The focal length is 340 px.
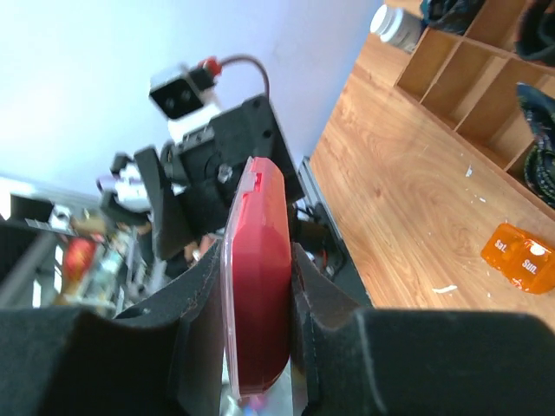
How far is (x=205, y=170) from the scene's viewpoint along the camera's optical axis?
336mm

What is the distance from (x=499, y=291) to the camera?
1.033 ft

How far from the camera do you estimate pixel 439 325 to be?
33mm

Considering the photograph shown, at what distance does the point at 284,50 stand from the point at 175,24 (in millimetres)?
241

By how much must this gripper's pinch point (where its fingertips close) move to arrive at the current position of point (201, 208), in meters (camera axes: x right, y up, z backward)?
(-0.064, 0.017, -0.178)

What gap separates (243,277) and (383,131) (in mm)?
544

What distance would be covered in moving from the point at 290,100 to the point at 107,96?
428mm

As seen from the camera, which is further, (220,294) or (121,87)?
(121,87)

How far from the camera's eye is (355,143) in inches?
26.35

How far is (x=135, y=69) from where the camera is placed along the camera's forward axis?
747 mm

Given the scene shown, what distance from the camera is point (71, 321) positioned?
38 millimetres

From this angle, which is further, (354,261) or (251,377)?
(354,261)

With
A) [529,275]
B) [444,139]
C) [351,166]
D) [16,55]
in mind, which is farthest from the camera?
[16,55]

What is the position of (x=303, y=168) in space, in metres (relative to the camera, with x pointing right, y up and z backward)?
(0.078, 0.100, -0.910)

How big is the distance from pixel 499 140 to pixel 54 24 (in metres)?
0.820

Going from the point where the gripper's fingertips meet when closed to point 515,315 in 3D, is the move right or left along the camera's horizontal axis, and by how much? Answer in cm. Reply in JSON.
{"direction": "right", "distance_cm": 3.1}

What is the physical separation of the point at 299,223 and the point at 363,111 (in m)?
0.257

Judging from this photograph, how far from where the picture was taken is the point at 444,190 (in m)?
0.414

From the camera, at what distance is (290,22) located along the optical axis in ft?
2.407

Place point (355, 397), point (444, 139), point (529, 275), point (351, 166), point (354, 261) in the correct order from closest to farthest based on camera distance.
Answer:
point (355, 397), point (529, 275), point (444, 139), point (354, 261), point (351, 166)

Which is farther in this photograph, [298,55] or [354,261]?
[298,55]

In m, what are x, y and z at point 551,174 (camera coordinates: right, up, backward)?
(0.195, 0.022, -0.236)

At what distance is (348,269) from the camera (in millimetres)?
575

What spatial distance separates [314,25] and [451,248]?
1.918ft

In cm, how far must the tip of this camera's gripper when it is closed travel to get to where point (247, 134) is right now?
18.4

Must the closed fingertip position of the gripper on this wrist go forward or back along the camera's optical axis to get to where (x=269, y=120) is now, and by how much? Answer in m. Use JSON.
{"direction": "forward", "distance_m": 0.140}

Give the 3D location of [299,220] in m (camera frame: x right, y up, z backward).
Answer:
(0.047, -0.028, -0.641)
